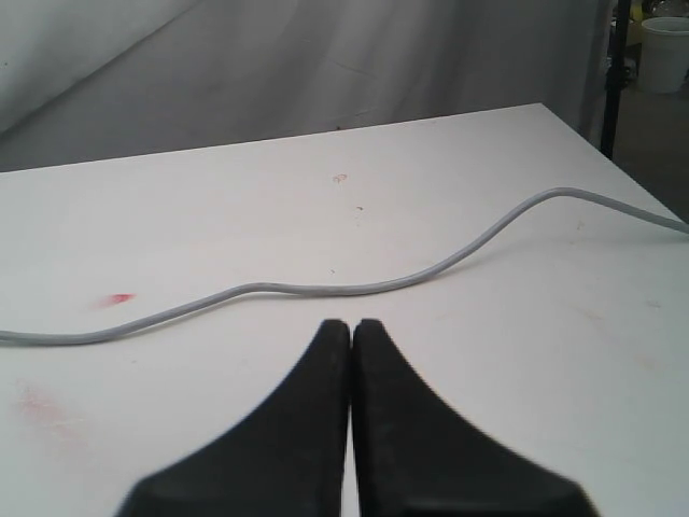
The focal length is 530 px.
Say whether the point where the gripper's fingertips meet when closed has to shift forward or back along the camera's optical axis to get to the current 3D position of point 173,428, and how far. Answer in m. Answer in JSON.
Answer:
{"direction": "forward", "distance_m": 0.205}

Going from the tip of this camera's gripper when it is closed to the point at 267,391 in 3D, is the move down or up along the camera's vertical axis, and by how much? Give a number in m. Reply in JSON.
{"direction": "down", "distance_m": 0.065}

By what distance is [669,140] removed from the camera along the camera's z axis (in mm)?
2265

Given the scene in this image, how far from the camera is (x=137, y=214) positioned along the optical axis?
1.796 ft

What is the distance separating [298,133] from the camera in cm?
99.5

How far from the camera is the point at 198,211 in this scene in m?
0.541

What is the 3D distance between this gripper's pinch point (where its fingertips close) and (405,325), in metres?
0.265

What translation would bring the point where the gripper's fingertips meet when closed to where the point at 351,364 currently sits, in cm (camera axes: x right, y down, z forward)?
(0.0, -1.0, -2.0)

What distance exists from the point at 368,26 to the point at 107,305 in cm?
68.0

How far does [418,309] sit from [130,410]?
0.674 feet

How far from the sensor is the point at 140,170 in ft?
2.074

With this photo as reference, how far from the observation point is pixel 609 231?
45.2cm

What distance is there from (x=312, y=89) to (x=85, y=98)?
15.07 inches

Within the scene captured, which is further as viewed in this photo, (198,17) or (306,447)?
(198,17)

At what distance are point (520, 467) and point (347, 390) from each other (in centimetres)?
4.1

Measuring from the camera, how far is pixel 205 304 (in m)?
0.416

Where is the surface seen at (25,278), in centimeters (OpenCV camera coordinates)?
(-28.0, 3.5, 47.1)

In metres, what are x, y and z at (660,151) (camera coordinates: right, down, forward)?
(1.297, -0.356, 2.193)

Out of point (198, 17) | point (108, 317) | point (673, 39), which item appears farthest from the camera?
point (673, 39)

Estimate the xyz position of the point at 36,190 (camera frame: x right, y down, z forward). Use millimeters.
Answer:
(-353, -55, 615)

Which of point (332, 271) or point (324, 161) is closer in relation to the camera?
point (332, 271)

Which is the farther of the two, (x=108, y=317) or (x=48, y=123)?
(x=48, y=123)

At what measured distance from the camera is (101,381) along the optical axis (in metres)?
0.362

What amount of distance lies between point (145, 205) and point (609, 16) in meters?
0.865

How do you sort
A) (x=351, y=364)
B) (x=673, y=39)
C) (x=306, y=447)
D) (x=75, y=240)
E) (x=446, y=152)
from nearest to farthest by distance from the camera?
(x=306, y=447) < (x=351, y=364) < (x=75, y=240) < (x=446, y=152) < (x=673, y=39)

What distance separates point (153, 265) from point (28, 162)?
0.622 meters

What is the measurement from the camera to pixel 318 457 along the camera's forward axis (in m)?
0.063
